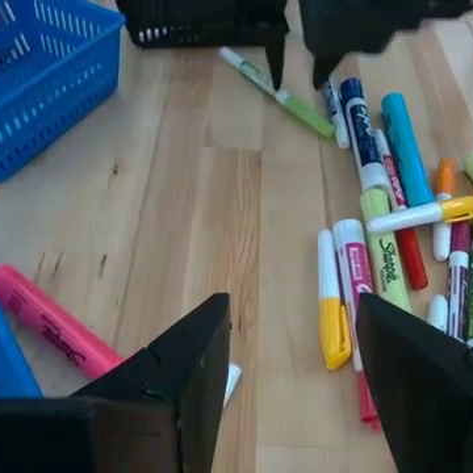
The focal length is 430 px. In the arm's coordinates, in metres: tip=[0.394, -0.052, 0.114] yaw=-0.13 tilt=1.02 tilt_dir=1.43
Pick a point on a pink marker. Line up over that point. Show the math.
Pink marker: at (50, 322)
Going straight down, the gripper lands at: (275, 438)
Error right in the picture ≈ -0.114 m
Error up in the picture ≈ 0.048 m
Picture right, in the arm's axes = (cos(yaw), sin(yaw)) = (cos(-0.13), sin(-0.13)) = (0.992, -0.130)
Picture up, in the arm's axes = (-sin(yaw), cos(yaw)) = (0.130, 0.992)
Move = error right × picture right + error up × picture up = -0.114 × (0.992, -0.130) + 0.048 × (0.130, 0.992) = (-0.107, 0.062) m
Target = tip + move = (0.394, -0.052) + (-0.107, 0.062) = (0.287, 0.010) m
Length of the move = √((-0.107)² + 0.062²) = 0.124 m
Lined up before moving (within 0.02 m)? 0.124 ≥ 0.02, so no
